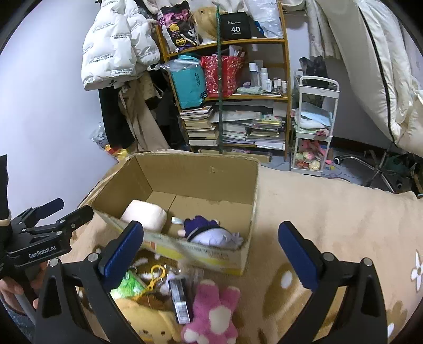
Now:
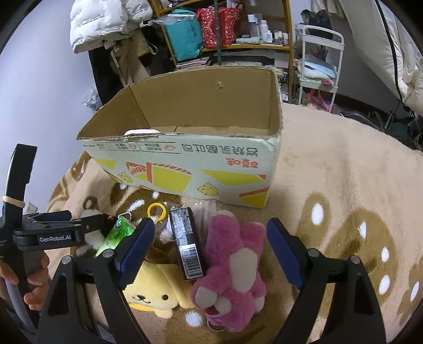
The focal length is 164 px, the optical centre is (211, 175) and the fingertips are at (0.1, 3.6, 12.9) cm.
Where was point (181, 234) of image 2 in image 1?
[176, 295]
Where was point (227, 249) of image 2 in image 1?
[208, 306]
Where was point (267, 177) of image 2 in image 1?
[238, 265]
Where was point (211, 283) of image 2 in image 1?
[195, 327]
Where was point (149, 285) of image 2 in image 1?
[151, 324]
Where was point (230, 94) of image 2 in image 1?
[221, 178]
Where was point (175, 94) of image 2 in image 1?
[176, 171]
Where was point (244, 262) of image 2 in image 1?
[220, 315]
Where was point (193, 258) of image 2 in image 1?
[184, 311]
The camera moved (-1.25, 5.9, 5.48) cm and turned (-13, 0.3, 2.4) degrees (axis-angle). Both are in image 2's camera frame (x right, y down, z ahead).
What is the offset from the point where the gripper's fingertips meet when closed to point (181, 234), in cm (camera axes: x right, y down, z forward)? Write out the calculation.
Match in image 1: (176, 295)
Lens distortion: too large to triangulate
Estimated depth ≈ 13.0 cm
Right of the camera ≈ -2.5 cm
Down from the camera ≈ 5.0 cm
Offset = (right, down, depth) - fingertips = (-2.5, 5.0, 13.0) - (0.1, 3.6, 12.9) = (-2.6, 1.4, 0.1) cm
Would the fingertips close on that exact spot? maybe
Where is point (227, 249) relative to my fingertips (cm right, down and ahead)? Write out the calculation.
Match in image 1: (208, 306)
Lens distortion: large, but it mostly cancels out here
Corrected for the turn = (208, 306) rotated by (13, -0.3, -2.4) degrees = (212, 254)
Parallax in x = 212 - 227 = -15 px
Pixels from centre = 212 - 211 = 1 px
Depth = (focal length × move right - pixels from centre × move ahead) / parallax = (164 × (-1.25) - 1 × 5.48) / (-15) = (-205 - 5.48) / (-15) = -210.48 / (-15) = 14.0 cm
Right of the camera ≈ 1.5 cm
Down from the camera ≈ 6.8 cm
Offset = (right, down, depth) - fingertips = (1.5, 6.8, 14.0) - (0.1, 3.6, 12.9) = (1.4, 3.2, 1.1) cm
Would the fingertips close on that exact spot? no
